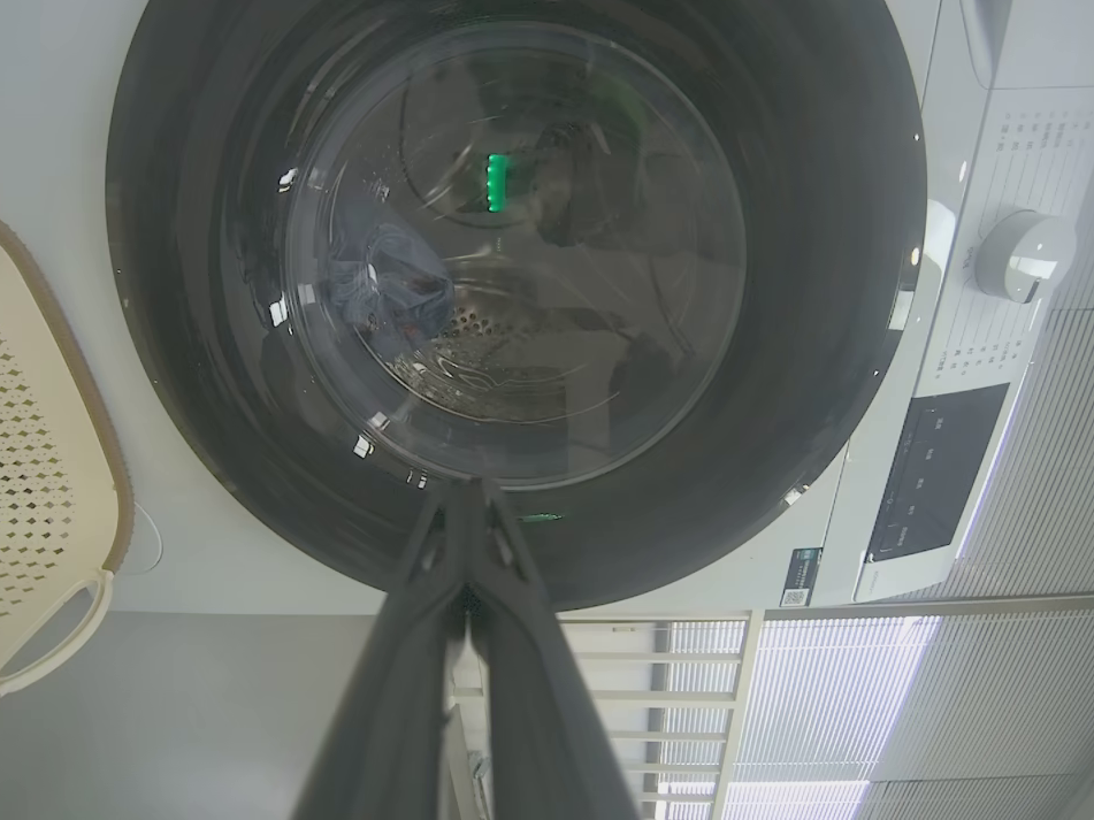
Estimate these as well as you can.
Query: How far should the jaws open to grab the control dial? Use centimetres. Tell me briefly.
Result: 5 centimeters wide.
